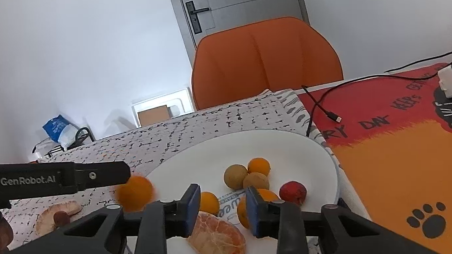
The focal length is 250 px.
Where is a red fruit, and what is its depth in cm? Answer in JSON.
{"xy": [293, 191], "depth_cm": 20.3}
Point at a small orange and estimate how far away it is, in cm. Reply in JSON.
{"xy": [209, 202], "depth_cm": 22.5}
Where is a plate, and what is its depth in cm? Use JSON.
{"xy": [202, 158], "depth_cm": 30.1}
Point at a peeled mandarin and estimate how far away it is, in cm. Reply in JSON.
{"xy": [218, 239], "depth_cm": 18.2}
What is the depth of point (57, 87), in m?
1.740
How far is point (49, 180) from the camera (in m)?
0.110
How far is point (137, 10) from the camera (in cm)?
152.0
